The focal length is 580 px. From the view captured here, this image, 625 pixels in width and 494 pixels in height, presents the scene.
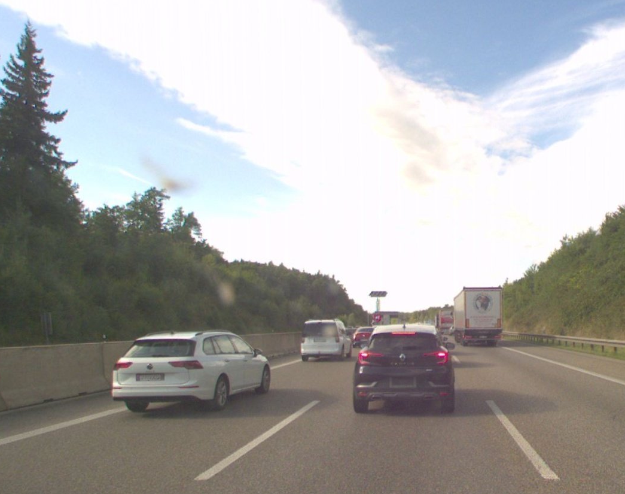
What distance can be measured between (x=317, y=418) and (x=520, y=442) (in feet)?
12.4

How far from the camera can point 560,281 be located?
71.9m

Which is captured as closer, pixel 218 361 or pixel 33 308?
pixel 218 361

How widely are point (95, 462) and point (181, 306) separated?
2733 inches

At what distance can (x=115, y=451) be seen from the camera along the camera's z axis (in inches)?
298

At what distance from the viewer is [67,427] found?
9726 millimetres

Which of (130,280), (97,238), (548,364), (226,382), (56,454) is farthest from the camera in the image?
(130,280)

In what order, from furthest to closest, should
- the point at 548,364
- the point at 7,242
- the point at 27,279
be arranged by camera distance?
the point at 7,242 > the point at 27,279 > the point at 548,364

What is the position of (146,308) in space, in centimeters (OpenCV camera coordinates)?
(-1728, 697, 6779)

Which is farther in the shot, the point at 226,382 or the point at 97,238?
the point at 97,238

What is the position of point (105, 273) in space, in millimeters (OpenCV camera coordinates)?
(-22770, 3445, 72910)

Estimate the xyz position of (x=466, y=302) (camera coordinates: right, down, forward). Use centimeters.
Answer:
(1042, 360, 3727)

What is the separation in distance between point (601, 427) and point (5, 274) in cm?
4444

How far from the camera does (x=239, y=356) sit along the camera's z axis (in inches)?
479

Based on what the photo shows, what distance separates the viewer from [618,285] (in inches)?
1709

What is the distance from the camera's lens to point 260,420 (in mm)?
9638

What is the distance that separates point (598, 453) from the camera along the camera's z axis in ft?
19.7

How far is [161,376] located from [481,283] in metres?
30.0

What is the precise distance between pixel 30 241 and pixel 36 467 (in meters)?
57.1

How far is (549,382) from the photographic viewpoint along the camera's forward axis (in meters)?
13.7

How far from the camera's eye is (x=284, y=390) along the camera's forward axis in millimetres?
14087

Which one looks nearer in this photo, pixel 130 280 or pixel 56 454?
pixel 56 454

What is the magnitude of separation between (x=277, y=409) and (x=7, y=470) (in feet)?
15.7
